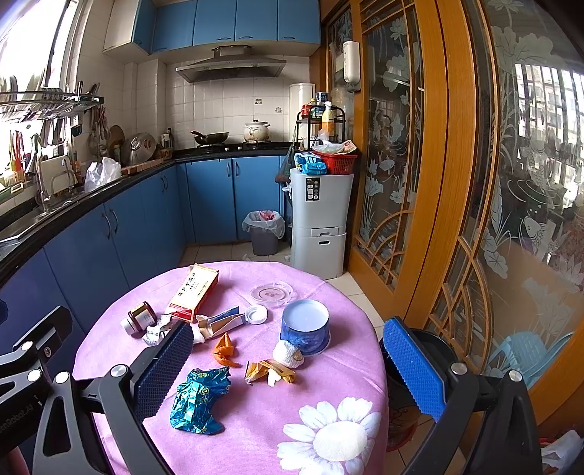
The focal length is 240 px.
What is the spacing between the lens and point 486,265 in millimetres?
533

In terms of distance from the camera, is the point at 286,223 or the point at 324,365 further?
the point at 286,223

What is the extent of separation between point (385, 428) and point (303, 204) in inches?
46.20

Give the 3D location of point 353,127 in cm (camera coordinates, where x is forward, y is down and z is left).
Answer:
(131.6, -68.6, -38.4)

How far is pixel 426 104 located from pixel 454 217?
447 millimetres

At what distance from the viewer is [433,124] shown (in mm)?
681

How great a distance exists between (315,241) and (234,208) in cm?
79.1

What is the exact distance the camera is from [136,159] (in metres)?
1.448

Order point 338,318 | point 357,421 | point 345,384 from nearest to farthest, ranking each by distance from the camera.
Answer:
point 357,421 < point 345,384 < point 338,318

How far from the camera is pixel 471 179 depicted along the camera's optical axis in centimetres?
56.5

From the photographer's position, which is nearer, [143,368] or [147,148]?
[143,368]

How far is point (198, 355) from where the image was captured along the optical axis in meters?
0.308

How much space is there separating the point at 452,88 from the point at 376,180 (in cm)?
68.9

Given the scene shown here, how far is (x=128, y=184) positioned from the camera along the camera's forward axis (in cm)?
85.3

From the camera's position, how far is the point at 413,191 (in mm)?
886

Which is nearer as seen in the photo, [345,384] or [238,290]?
[345,384]

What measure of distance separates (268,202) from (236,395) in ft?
5.619

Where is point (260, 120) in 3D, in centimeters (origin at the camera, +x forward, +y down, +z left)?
(207.3, -114.1, 29.4)

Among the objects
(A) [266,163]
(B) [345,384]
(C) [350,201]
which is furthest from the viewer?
(A) [266,163]

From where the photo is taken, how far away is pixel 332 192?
1.293 meters

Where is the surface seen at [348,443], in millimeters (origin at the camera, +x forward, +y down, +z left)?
(185, 233, -67)

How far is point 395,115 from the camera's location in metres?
0.924

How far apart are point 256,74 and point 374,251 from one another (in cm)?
190.8
